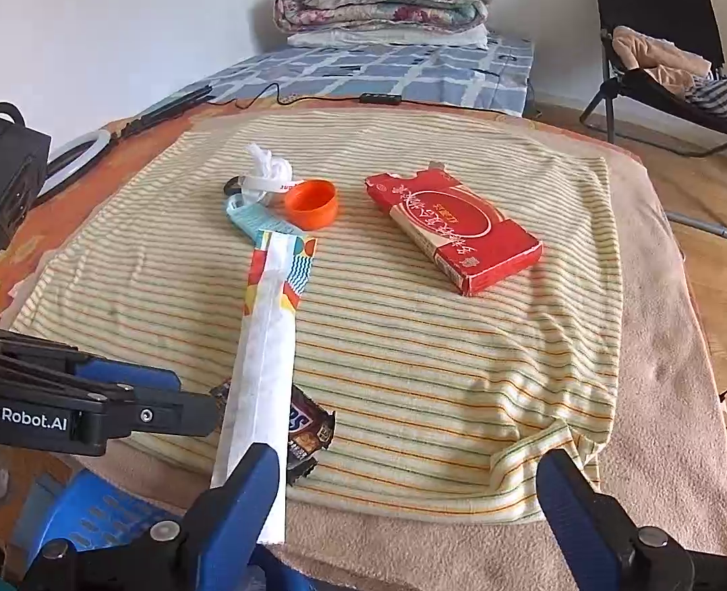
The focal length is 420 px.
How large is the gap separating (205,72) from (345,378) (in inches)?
52.72

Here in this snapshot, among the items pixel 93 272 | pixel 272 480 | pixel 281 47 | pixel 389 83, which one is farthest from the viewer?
pixel 281 47

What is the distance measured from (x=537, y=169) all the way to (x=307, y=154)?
261 mm

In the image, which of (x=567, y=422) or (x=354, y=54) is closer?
(x=567, y=422)

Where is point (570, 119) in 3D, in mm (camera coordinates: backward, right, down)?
(-1467, 835, -757)

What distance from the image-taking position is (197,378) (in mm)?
258

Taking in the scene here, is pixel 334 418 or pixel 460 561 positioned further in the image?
pixel 334 418

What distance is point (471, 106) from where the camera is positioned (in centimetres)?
67.0

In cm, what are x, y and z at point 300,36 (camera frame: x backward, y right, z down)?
(-127.3, -24.4, -93.2)

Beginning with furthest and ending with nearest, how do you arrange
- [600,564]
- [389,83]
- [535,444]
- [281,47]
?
1. [281,47]
2. [389,83]
3. [535,444]
4. [600,564]

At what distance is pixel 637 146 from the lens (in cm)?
128.8

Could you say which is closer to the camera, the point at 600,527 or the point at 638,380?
the point at 600,527

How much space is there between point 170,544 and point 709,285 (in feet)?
3.577

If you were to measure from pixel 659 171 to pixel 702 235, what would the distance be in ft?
1.303

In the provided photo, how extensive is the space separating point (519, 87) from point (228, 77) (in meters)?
0.789

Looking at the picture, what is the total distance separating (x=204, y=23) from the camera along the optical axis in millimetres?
1084

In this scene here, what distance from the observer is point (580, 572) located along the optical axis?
2.72 inches

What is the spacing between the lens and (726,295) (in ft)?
2.318

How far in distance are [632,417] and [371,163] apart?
35.2cm

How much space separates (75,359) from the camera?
17.0 centimetres

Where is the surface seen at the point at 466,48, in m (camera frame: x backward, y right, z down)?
(-1.155, 0.311, -0.815)

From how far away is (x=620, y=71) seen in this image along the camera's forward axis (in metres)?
0.836

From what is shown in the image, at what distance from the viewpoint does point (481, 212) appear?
0.327 m
